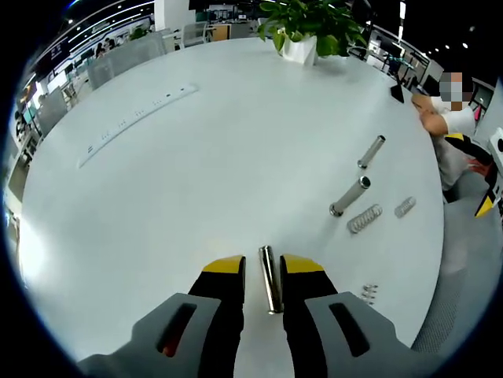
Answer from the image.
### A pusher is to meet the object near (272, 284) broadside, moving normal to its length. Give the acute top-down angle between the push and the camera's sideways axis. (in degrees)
13

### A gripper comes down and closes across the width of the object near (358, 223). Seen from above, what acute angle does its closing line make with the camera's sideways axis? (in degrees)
66

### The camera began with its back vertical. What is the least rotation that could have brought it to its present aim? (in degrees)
59

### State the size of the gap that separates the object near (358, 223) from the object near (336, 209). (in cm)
1

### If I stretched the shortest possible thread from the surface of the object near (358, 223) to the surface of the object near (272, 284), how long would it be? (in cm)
8

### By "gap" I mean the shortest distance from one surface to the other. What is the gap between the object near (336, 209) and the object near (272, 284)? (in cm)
7

